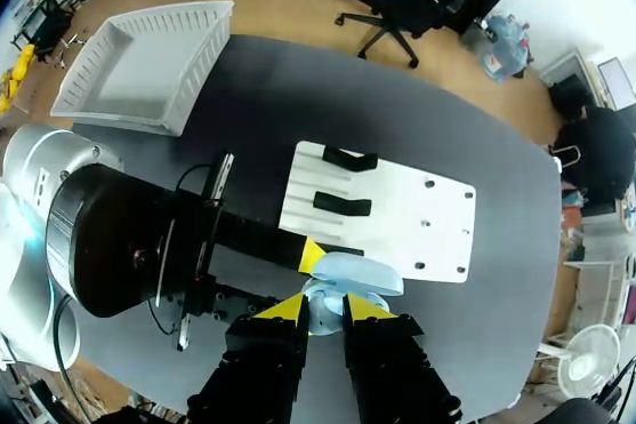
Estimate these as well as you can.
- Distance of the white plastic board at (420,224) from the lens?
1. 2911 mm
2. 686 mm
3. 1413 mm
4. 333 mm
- 4. 333 mm
